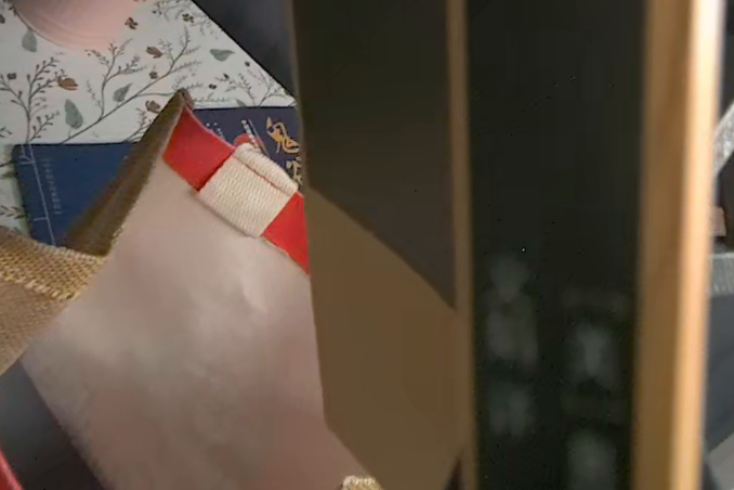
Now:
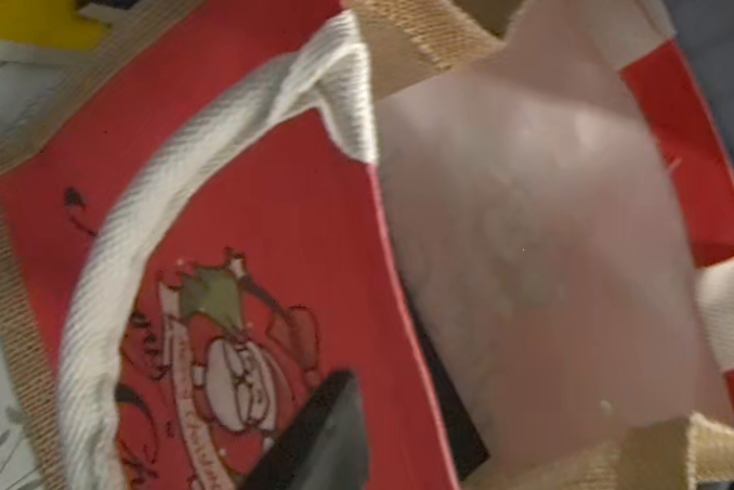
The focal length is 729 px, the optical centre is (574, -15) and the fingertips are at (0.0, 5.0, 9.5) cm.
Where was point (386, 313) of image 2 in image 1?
out of view
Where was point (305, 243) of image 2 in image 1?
out of view
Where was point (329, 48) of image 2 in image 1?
out of view
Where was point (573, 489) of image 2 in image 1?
out of view
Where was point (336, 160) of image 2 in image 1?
out of view
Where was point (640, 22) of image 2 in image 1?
[265, 187]
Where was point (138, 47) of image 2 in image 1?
out of view
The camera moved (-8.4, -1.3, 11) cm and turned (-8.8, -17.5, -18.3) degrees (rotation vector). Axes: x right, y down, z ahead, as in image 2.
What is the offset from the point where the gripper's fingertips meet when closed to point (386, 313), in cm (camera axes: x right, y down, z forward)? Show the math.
In image 1: out of view, so can't triangulate
Depth by eye ≈ 18.9 cm
Right of the camera ≈ -4.9 cm
Down from the camera ≈ 8.0 cm
From the fingertips = (right, down, depth) - fingertips = (-4.9, 8.0, 18.9) - (0.0, 5.0, 9.5) = (-4.9, 3.0, 9.4) cm
Would closing now pinch that exact spot? no
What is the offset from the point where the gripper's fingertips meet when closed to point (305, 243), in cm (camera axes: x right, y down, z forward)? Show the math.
In image 1: out of view, so can't triangulate
Depth by eye ≈ 22.3 cm
Right of the camera ≈ -8.2 cm
Down from the camera ≈ 7.4 cm
From the fingertips = (right, down, depth) - fingertips = (-8.2, 7.4, 22.3) - (0.0, 5.0, 9.5) = (-8.2, 2.4, 12.8) cm
Would closing now pinch that exact spot? no
